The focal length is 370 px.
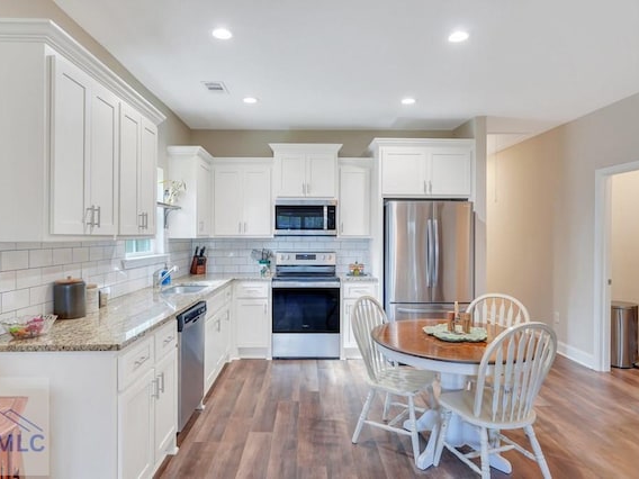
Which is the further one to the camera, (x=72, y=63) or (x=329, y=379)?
(x=329, y=379)

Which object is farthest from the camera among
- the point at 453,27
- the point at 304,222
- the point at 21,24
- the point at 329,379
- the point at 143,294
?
the point at 304,222

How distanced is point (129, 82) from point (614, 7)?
348cm

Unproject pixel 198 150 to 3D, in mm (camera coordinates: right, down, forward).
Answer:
(-1325, -977, 4015)

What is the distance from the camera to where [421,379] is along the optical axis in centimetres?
262

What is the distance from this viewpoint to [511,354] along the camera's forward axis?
1961mm

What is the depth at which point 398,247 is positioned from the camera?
4.08 m

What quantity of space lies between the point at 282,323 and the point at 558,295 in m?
3.40

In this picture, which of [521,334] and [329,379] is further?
[329,379]

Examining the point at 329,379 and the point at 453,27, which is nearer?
the point at 453,27

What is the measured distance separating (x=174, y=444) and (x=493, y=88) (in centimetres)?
388

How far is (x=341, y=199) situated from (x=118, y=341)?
323 centimetres

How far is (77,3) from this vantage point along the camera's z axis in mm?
2178

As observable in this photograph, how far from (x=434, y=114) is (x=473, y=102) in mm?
469

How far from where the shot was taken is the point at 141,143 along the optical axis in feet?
8.49

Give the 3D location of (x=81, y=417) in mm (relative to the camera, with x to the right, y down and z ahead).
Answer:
(-1098, 822, 1675)

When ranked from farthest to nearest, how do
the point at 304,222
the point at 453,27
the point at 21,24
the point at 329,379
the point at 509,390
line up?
the point at 304,222, the point at 329,379, the point at 453,27, the point at 509,390, the point at 21,24

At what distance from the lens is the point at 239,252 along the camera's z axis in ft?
15.8

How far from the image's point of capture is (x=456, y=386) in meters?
2.56

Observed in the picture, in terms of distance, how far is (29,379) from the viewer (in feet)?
5.45

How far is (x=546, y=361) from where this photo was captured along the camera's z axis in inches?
82.6

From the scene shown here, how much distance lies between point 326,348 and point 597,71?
360 cm

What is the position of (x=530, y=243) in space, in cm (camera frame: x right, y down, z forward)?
(292, 5, 527)
